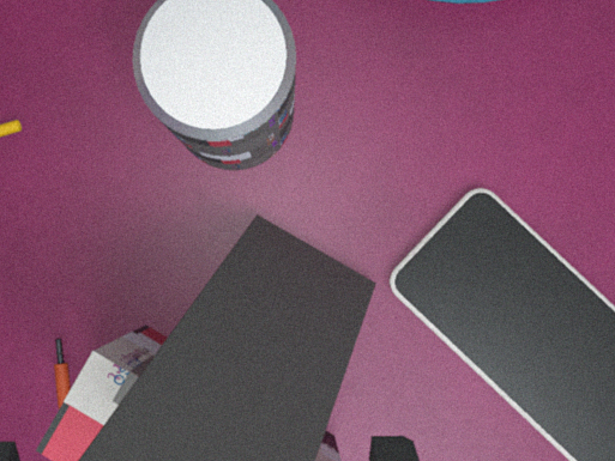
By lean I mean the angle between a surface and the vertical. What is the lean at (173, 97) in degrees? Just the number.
90
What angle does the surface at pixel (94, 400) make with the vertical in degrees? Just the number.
90
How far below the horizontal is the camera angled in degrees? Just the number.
88
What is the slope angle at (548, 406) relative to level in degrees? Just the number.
0
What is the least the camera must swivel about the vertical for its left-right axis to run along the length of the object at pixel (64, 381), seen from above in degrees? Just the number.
84
